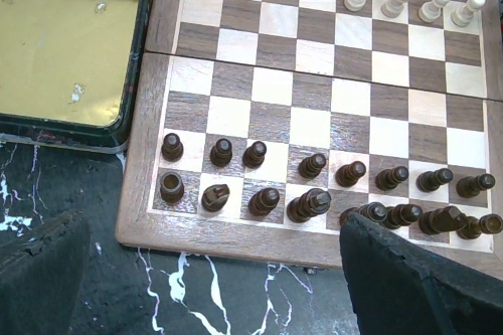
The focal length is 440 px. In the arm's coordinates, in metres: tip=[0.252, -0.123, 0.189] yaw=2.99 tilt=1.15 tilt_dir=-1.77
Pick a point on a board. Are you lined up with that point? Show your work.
Board: pixel (295, 73)
Spot straight below the gripper: (194, 256)
Offset right in the picture ~ 0.075 m
Offset up in the picture ~ 0.138 m
Picture right, in the arm's axes = (cos(yaw), sin(yaw)) = (cos(2.99), sin(2.99)) = (-0.989, 0.151)
Picture up, in the arm's axes = (-sin(yaw), cos(yaw)) = (-0.151, -0.989)
Move = offset right * picture right + offset up * picture up = 0.075 * (-0.989, 0.151) + 0.138 * (-0.151, -0.989) = (-0.095, -0.125) m
Goal = tip + move = (0.252, -0.123) + (-0.095, -0.125) = (0.157, -0.248) m
Length of the move = sqrt((-0.095)**2 + (-0.125)**2) = 0.157 m
Lined up (within 0.02 m)? 0.157 >= 0.02, so no
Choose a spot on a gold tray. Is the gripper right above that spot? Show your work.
Gold tray: pixel (7, 39)
Spot straight below the gripper: (194, 256)
Offset right in the picture ~ -0.152 m
Offset up in the picture ~ 0.170 m
Picture right, in the arm's axes = (cos(yaw), sin(yaw)) = (cos(2.99), sin(2.99)) = (-0.989, 0.151)
Picture up, in the arm's axes = (-sin(yaw), cos(yaw)) = (-0.151, -0.989)
Move = offset right * picture right + offset up * picture up = -0.152 * (-0.989, 0.151) + 0.170 * (-0.151, -0.989) = (0.125, -0.191) m
Goal = tip + move = (0.252, -0.123) + (0.125, -0.191) = (0.377, -0.314) m
Length of the move = sqrt(0.125**2 + (-0.191)**2) = 0.228 m
Lined up (within 0.02 m)? 0.228 >= 0.02, so no
